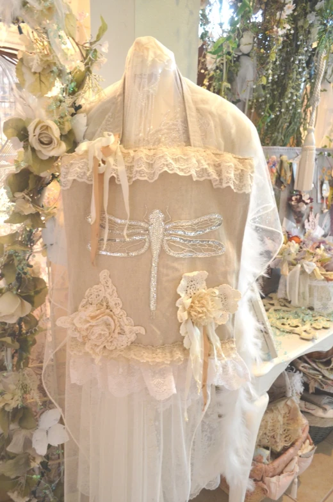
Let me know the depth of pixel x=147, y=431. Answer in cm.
101.3 cm

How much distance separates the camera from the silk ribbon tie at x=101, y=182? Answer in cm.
89.3 cm

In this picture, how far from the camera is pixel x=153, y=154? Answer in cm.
88.8 cm

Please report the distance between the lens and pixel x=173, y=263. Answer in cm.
92.4 cm

